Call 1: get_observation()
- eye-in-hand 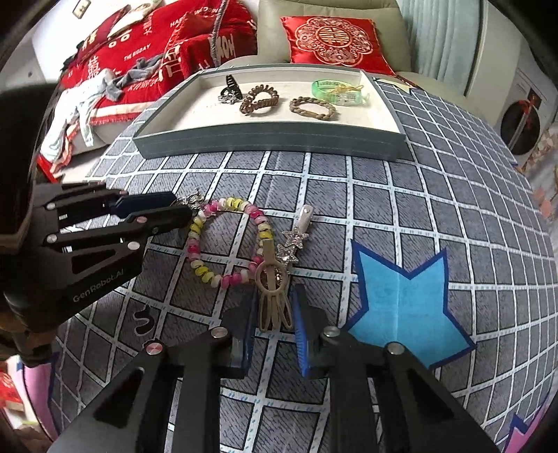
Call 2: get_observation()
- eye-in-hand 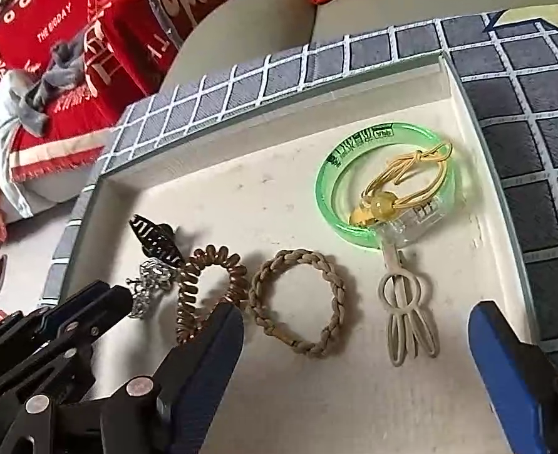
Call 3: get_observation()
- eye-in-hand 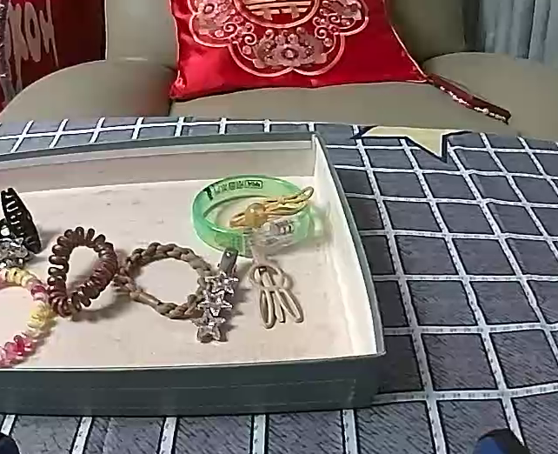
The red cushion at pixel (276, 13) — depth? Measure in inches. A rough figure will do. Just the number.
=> 34
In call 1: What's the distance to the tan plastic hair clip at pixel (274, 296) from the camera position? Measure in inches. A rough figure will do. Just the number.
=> 5
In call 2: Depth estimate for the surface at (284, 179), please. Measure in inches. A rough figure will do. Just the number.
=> 10
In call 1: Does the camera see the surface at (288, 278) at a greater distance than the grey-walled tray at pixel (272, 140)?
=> Nope
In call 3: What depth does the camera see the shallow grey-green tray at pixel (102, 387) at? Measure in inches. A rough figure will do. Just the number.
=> 8
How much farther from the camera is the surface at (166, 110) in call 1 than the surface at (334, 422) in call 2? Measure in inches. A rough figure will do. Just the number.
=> 3
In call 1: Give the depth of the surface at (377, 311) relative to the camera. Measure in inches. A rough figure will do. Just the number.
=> 5
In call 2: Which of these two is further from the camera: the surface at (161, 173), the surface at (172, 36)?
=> surface at (172, 36)
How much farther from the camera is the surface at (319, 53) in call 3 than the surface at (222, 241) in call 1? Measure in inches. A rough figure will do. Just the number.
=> 27
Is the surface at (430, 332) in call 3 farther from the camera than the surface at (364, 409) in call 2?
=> Yep
